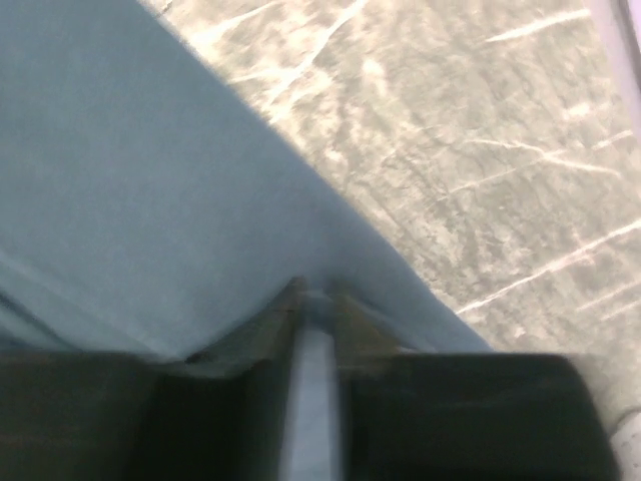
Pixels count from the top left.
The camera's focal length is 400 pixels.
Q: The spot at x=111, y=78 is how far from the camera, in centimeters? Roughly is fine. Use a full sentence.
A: The camera sees the spot at x=111, y=78 at a depth of 18 cm.
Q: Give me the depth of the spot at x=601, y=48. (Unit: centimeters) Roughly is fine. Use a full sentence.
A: In this image, the depth of the spot at x=601, y=48 is roughly 23 cm.
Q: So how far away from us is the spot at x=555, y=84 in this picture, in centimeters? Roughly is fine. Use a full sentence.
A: The depth of the spot at x=555, y=84 is 23 cm.
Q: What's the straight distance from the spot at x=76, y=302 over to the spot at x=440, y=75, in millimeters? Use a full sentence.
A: The segment joining the spot at x=76, y=302 and the spot at x=440, y=75 has a length of 221 mm.
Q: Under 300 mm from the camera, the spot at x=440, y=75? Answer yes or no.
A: Yes
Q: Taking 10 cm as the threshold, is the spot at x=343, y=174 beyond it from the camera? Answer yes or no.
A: Yes
